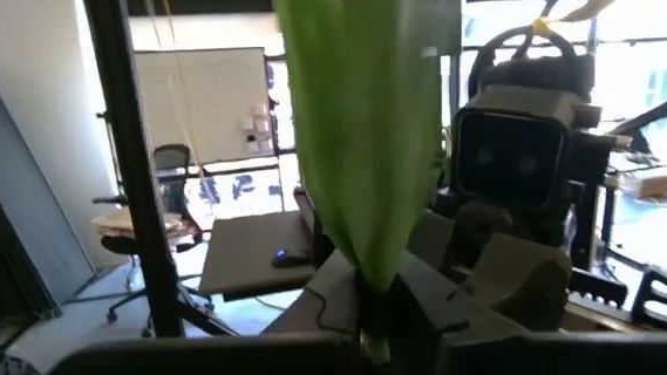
Q1. Nearer to camera: the point at (x=107, y=266), or the point at (x=434, y=249)?
A1. the point at (x=434, y=249)

Q2. Estimate depth: the point at (x=76, y=7). (Unit: m)
A2. 2.91 m

Q3. Which of the two, the point at (x=628, y=205) or the point at (x=70, y=50), is further from the camera?
A3. the point at (x=628, y=205)

Q4. how far away is the point at (x=55, y=134) from the camera in this shot
(Unit: m)
A4. 3.02 m

Q5. depth from camera for the point at (x=134, y=278)
(Unit: m)
A5. 3.20 m

